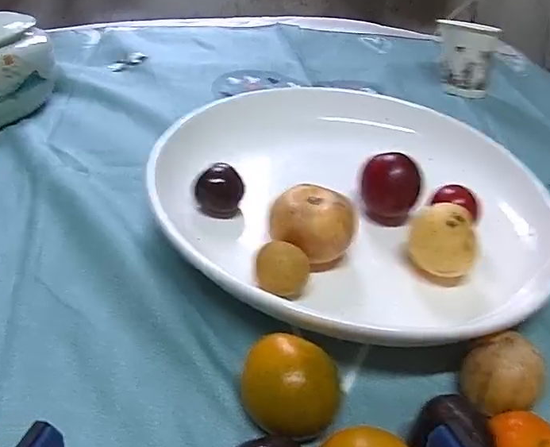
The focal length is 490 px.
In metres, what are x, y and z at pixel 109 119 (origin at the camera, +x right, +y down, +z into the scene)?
(-0.133, -0.088, 0.379)

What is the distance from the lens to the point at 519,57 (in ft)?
2.230

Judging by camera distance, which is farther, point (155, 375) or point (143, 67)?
point (143, 67)

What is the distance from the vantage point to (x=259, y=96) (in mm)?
366

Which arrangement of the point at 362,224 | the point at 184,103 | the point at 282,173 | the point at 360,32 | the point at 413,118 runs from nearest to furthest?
the point at 362,224
the point at 282,173
the point at 413,118
the point at 184,103
the point at 360,32

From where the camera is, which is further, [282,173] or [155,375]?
[282,173]

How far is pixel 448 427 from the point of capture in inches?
4.02

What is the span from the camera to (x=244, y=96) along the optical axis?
1.183 ft

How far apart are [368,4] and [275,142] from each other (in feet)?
3.062

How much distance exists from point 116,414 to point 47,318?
65 mm

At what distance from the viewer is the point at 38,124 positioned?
369mm

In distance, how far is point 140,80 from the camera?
0.445 meters

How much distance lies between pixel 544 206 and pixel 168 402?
10.19 inches

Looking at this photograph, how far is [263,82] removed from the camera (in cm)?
47.2

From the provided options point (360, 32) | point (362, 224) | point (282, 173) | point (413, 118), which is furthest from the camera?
point (360, 32)

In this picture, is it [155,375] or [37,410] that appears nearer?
[37,410]

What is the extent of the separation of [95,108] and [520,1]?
124.7cm

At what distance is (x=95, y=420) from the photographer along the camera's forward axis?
6.86 inches

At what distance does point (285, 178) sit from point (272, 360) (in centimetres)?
17.0

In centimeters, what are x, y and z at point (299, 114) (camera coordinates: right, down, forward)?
(1.9, -8.5, 37.2)

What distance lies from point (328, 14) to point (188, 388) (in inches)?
43.48

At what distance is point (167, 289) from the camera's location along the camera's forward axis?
0.233 m

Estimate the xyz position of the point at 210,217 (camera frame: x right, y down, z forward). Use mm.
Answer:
(-37, -4, 282)
